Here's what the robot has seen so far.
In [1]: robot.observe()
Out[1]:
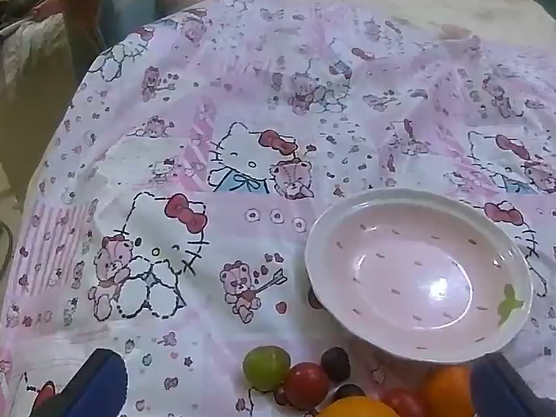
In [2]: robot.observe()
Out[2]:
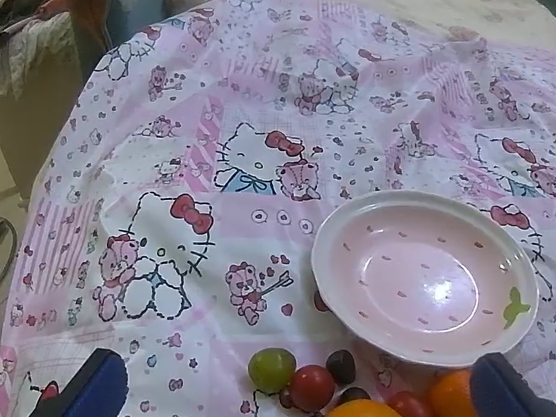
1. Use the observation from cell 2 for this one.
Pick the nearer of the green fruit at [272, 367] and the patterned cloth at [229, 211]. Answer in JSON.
{"estimate": "green fruit"}
